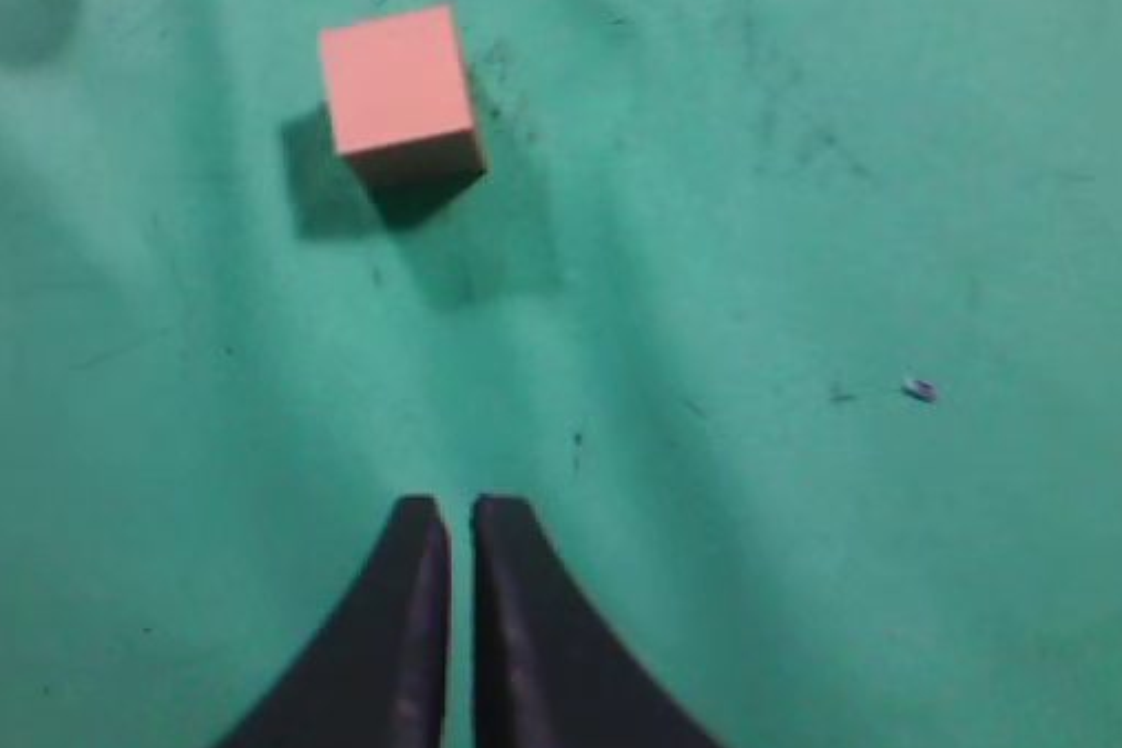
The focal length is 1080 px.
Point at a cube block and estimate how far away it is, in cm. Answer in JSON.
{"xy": [397, 76], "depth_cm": 24.3}
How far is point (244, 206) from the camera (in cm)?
27.1
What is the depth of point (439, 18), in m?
0.245
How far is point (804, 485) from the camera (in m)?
0.239
